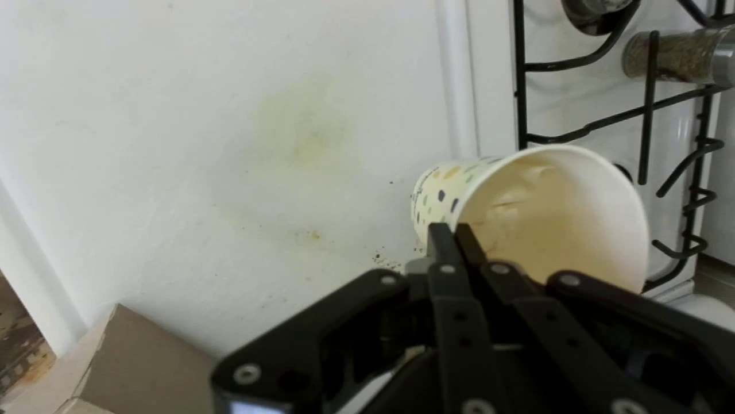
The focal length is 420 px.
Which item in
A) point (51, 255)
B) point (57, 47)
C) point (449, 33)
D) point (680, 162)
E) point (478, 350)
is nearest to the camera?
point (478, 350)

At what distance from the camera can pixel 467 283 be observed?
12.1cm

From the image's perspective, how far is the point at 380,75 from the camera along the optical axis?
0.255 meters

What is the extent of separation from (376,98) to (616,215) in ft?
0.477

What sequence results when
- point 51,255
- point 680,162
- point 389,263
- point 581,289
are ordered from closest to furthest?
point 581,289 < point 51,255 < point 389,263 < point 680,162

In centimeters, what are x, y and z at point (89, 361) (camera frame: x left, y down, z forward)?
(13.0, 7.1, 19.6)

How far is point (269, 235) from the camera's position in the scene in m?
0.258

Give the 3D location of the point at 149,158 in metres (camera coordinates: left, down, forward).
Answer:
(0.116, -0.026, 0.221)

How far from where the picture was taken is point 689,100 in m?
0.418

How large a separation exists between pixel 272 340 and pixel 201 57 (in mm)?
174

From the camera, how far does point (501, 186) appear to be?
22.3 cm

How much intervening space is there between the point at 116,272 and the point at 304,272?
0.347 ft

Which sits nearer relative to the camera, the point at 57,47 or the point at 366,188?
the point at 57,47

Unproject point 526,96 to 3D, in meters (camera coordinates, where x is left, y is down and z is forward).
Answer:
(-0.133, -0.095, 0.358)

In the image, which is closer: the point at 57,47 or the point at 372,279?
the point at 372,279

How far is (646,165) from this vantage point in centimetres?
38.6

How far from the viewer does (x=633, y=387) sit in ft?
0.240

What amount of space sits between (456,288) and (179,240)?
0.181 m

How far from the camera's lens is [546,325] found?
94 millimetres

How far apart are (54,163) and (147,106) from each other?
0.052 metres

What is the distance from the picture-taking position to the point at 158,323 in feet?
0.822

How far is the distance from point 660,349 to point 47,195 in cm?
25.7
